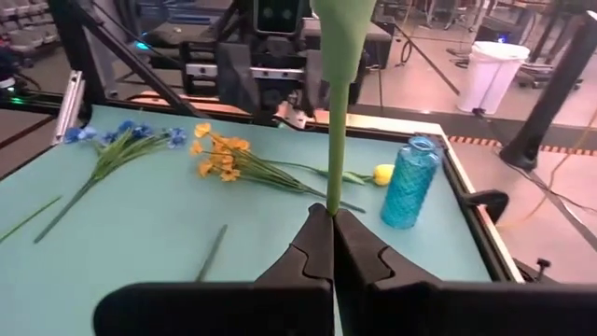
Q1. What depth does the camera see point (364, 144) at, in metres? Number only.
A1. 0.638

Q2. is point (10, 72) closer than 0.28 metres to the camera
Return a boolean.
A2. False

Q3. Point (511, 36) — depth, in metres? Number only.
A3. 3.871

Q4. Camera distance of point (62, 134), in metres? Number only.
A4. 0.576

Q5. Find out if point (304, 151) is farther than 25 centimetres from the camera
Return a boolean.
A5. True

